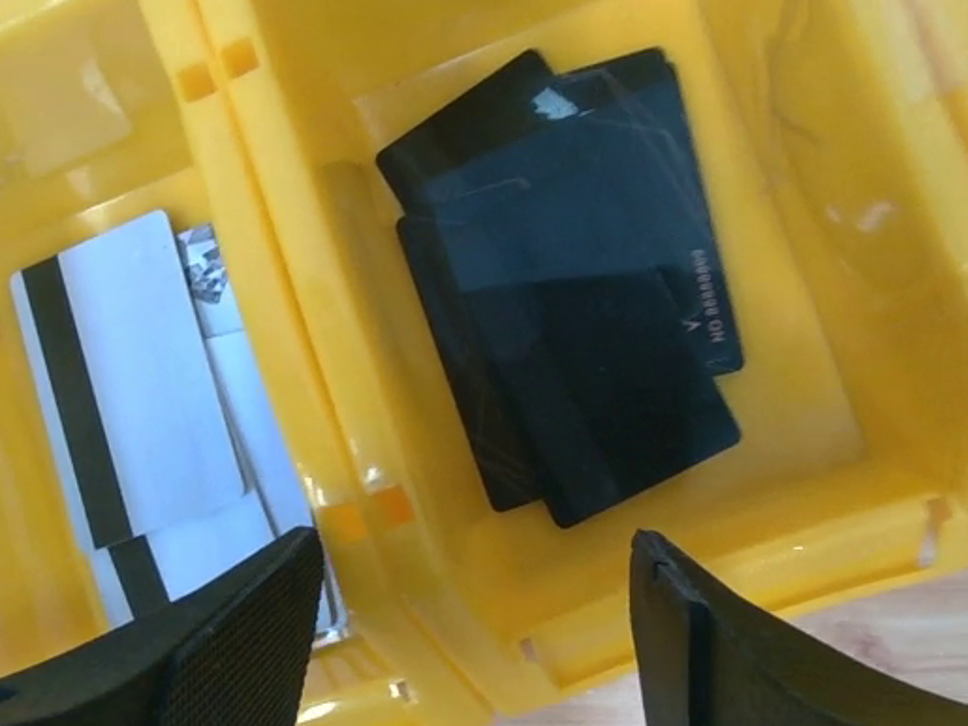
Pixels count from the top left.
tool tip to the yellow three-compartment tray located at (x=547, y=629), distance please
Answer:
Around 4 cm.
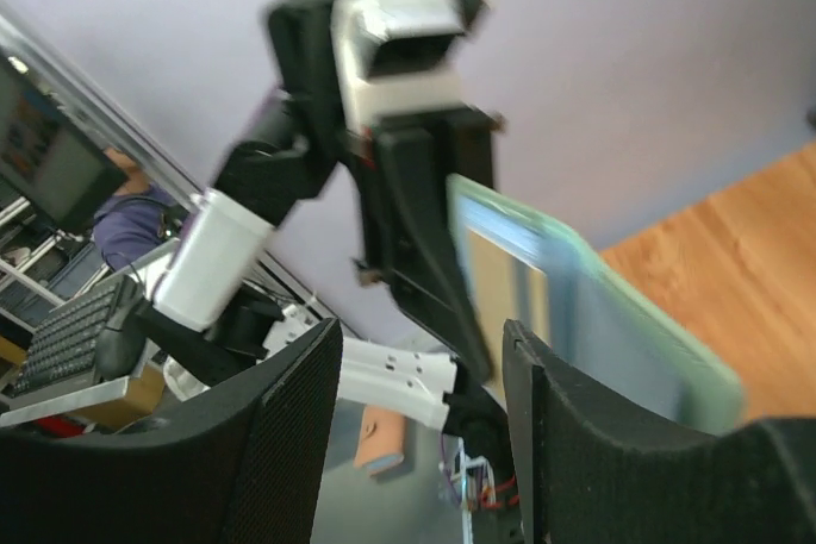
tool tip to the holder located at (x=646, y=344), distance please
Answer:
Around 6 cm.
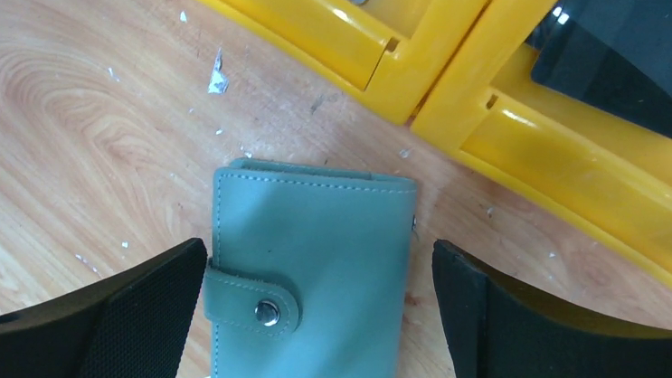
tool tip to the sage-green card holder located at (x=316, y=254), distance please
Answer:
Around 1 cm.
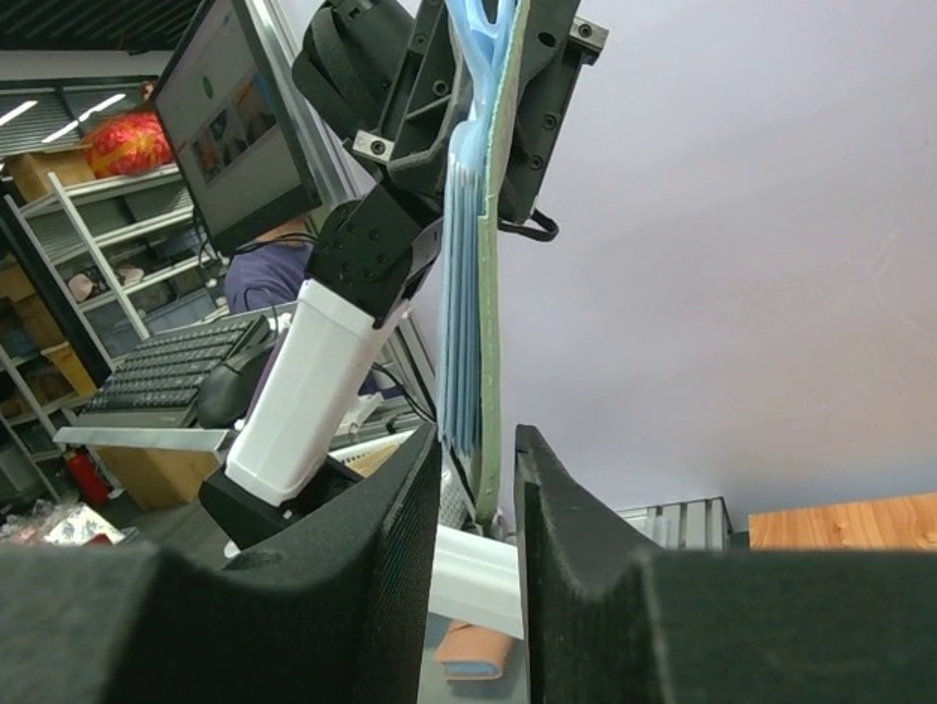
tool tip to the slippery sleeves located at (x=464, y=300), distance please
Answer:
Around 4 cm.
